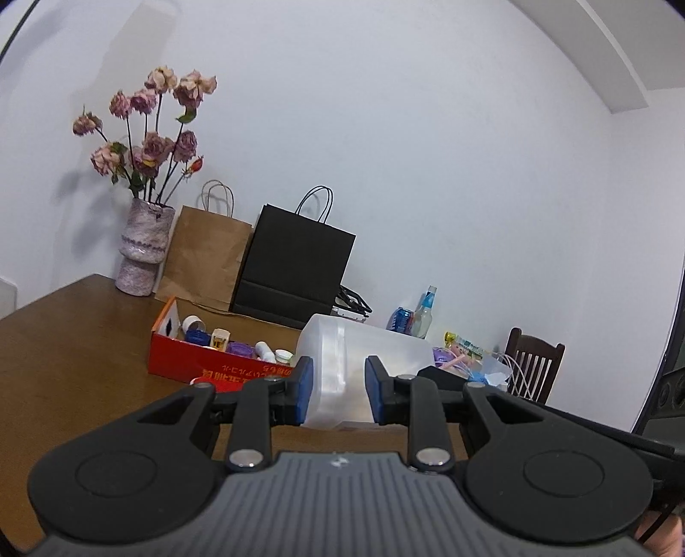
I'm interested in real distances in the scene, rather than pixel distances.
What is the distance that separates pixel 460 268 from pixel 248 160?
31.86 inches

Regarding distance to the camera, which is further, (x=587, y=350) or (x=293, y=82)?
(x=587, y=350)

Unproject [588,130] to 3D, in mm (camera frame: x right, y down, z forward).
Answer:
(1407, -880, 1245)

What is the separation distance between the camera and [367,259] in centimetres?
100.0

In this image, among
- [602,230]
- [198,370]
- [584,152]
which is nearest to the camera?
[198,370]

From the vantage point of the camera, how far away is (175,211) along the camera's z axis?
749mm

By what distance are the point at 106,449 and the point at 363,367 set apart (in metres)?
0.130

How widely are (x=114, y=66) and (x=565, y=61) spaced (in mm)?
2144

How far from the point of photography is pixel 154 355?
419 mm

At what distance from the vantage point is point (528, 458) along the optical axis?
0.170ft

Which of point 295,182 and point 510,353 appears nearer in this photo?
point 295,182

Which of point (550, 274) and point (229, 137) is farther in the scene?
point (550, 274)

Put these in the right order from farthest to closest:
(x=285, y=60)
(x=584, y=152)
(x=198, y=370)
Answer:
(x=584, y=152)
(x=285, y=60)
(x=198, y=370)

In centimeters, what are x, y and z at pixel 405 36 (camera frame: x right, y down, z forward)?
(23.3, -90.3, 87.9)

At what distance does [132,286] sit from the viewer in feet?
2.313

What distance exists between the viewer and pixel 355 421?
14.8 cm

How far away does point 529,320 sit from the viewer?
1.291 meters

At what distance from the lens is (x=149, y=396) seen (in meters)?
0.368

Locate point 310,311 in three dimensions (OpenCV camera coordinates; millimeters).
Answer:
(-82, 70, 852)

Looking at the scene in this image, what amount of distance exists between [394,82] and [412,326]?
0.831 m

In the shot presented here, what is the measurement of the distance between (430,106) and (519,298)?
2.877 feet

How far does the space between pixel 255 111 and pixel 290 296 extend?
1.800 ft

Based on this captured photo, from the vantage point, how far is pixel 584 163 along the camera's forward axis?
4.132ft
